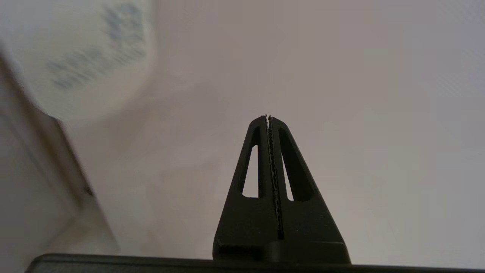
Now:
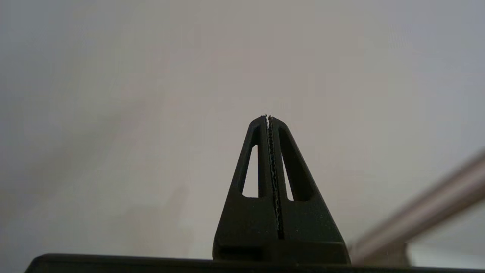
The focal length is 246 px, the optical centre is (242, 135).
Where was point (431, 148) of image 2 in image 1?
out of view
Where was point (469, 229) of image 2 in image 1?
out of view
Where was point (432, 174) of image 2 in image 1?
out of view
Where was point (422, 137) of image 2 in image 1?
out of view
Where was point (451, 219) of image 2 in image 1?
out of view
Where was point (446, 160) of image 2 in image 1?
out of view
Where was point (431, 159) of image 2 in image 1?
out of view
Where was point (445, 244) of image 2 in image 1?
out of view
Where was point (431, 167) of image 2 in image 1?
out of view
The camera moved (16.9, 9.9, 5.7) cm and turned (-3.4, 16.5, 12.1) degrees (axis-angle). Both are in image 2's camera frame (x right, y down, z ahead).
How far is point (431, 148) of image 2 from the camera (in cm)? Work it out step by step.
Match in image 1: out of view, so can't triangulate
Depth by eye ≈ 36.2 cm
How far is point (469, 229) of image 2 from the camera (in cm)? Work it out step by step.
Match in image 1: out of view, so can't triangulate
Depth by eye ≈ 48.0 cm
